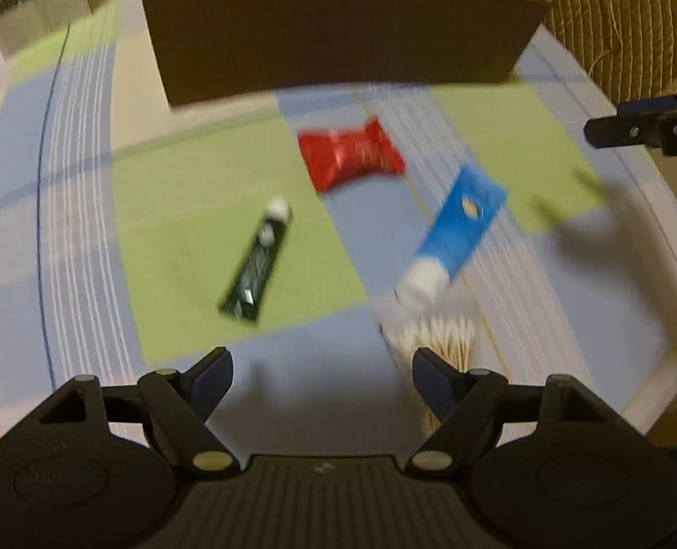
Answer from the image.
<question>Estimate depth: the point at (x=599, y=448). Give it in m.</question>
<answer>0.055 meters</answer>
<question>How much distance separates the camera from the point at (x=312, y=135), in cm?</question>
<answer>26.3 centimeters</answer>
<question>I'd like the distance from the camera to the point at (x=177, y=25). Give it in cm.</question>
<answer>19.6 centimeters</answer>
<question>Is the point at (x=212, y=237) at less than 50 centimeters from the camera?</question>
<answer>yes</answer>
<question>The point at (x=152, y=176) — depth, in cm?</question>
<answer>25.0 centimeters</answer>
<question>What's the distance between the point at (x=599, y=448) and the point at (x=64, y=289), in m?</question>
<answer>0.289 meters</answer>
